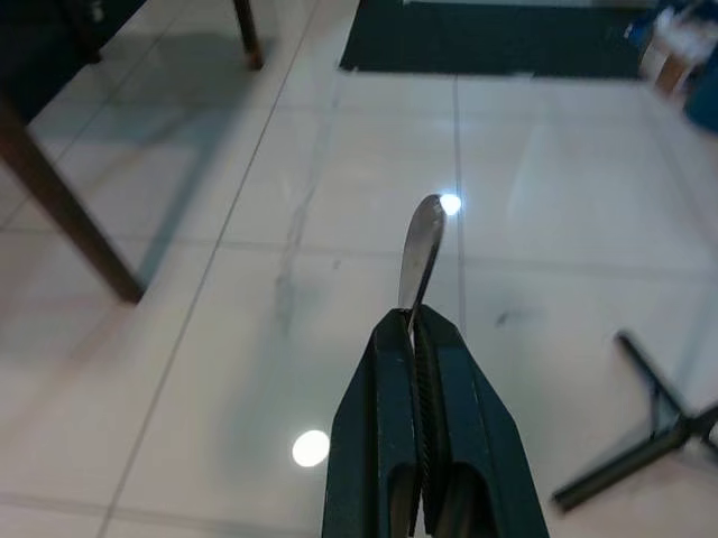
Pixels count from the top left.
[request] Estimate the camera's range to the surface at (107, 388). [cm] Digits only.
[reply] 82.5
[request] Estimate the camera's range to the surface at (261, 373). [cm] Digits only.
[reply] 82.9
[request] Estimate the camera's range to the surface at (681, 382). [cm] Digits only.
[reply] 77.5
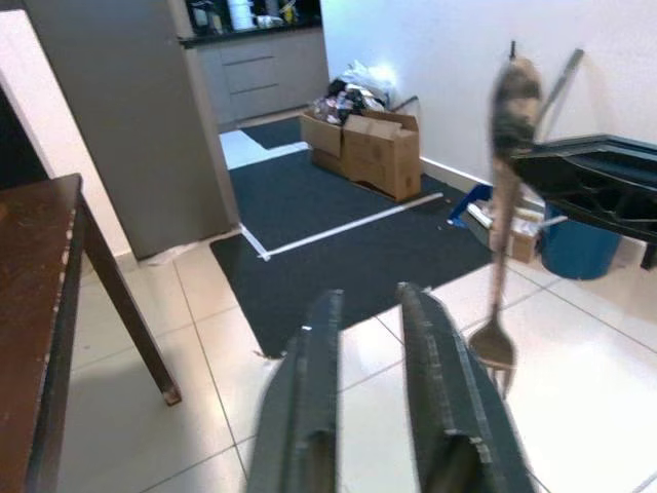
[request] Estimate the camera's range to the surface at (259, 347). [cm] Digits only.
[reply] 127.7
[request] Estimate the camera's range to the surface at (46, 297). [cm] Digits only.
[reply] 47.2
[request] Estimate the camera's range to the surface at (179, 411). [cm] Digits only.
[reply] 110.9
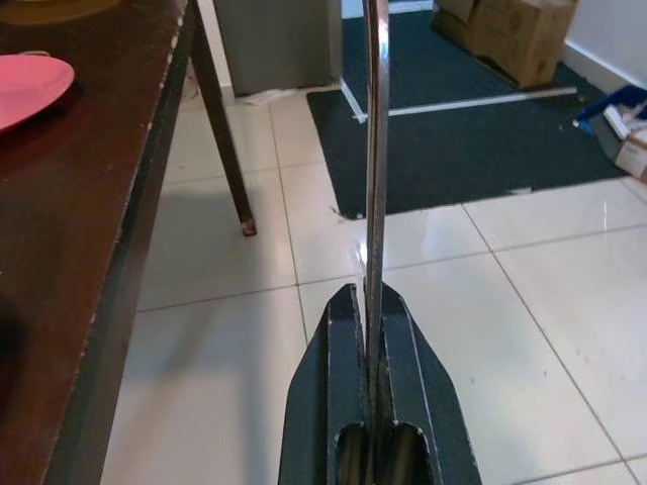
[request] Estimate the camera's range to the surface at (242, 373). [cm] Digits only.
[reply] 90.4
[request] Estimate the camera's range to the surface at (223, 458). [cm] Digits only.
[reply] 78.9
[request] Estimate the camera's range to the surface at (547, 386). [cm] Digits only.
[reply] 85.3
